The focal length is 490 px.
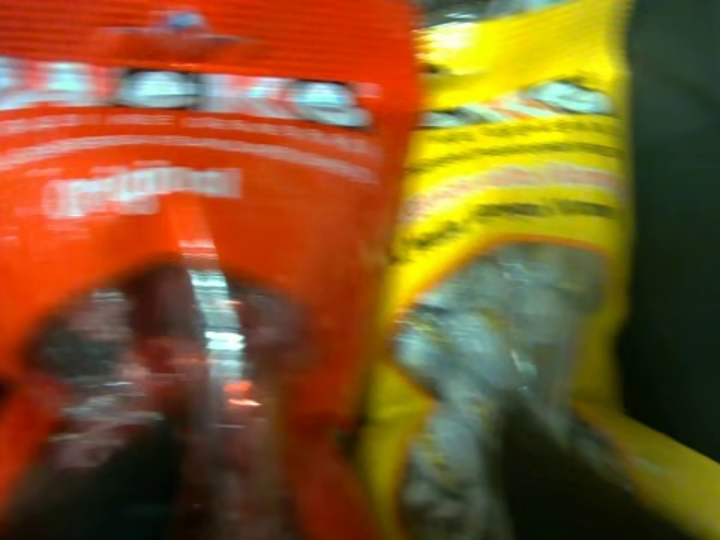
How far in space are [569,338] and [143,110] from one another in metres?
0.111

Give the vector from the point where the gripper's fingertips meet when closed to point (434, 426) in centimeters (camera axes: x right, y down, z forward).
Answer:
(2.5, 0.6, 3.2)

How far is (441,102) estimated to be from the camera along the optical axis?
0.123 m

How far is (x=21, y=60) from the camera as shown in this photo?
3.56 inches

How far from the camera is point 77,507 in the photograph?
6.3 centimetres

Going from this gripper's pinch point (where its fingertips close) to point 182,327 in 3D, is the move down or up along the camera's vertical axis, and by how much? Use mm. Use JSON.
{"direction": "up", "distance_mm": 24}

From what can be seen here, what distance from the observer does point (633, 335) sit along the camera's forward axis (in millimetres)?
136

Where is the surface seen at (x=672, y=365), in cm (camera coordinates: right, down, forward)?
(7.9, 2.4, 12.8)

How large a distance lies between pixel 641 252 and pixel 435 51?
0.076m

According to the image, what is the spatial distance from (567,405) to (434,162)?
0.068m

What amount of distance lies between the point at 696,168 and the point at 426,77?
69 mm

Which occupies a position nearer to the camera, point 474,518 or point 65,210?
point 65,210

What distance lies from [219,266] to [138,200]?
2.0 centimetres

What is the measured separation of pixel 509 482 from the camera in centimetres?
8.8

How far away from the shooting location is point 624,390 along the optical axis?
5.41 inches

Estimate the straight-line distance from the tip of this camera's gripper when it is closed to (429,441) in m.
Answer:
0.040

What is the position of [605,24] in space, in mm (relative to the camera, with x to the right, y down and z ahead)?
(66, -66, 133)

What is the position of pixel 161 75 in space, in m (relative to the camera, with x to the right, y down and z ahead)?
(-0.042, -0.041, 0.100)

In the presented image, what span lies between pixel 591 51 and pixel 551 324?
7.5 centimetres

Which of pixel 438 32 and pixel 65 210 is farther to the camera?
pixel 438 32

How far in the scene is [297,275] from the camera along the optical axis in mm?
97

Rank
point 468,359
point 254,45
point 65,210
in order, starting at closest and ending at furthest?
point 65,210
point 254,45
point 468,359

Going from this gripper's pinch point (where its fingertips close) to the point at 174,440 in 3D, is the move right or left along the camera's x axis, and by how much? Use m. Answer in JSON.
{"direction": "left", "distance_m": 0.028}

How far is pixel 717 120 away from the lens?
11.7cm

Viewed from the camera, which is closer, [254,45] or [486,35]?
[254,45]

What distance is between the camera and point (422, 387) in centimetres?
12.8

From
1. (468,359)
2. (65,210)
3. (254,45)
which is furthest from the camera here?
(468,359)
